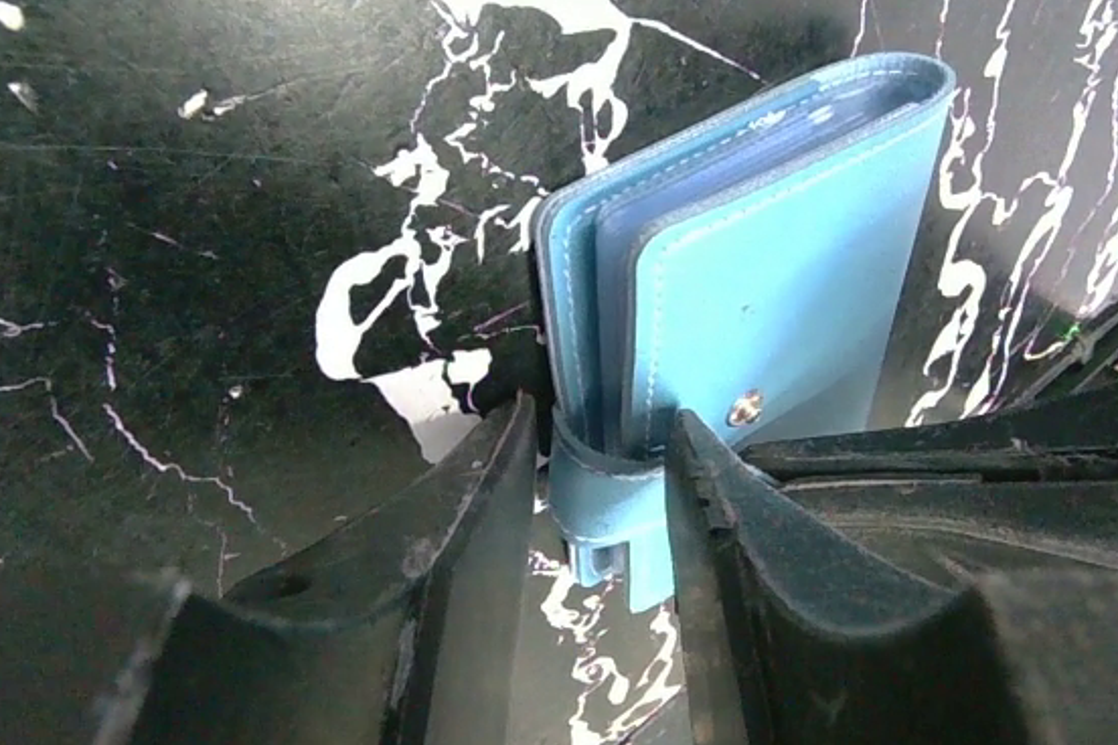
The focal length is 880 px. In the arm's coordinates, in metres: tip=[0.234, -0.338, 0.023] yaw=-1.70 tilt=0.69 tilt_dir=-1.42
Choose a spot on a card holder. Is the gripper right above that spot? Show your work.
Card holder: pixel (786, 270)
Spot straight below the gripper: (592, 412)
Gap right in the picture ≈ 0.032 m
Gap up in the picture ≈ 0.022 m
Picture right, in the arm's axes = (cos(yaw), sin(yaw)) = (cos(-1.70), sin(-1.70)) = (-0.129, -0.992)
Picture up, in the arm's axes = (-sin(yaw), cos(yaw)) = (0.992, -0.129)
Move = gap right * picture right + gap up * picture up = 0.032 * (-0.129, -0.992) + 0.022 * (0.992, -0.129) = (0.018, -0.035) m
Goal = tip + move = (0.234, -0.338) + (0.018, -0.035) = (0.252, -0.373) m
Length of the move = sqrt(0.018^2 + (-0.035)^2) = 0.039 m
Lined up (within 0.02 m)? 0.039 >= 0.02, so no
